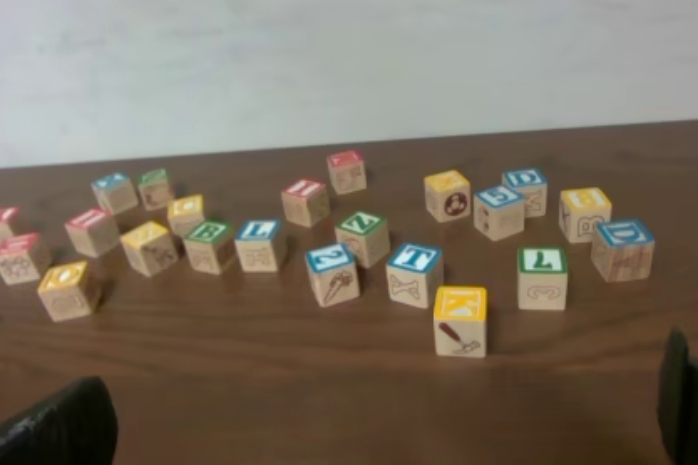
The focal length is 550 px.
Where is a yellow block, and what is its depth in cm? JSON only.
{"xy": [459, 300], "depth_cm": 32.4}
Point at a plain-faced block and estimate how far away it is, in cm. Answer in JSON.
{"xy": [623, 245], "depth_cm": 35.3}
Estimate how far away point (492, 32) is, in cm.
55.0
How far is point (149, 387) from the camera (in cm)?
33.6
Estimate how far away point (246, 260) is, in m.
0.42
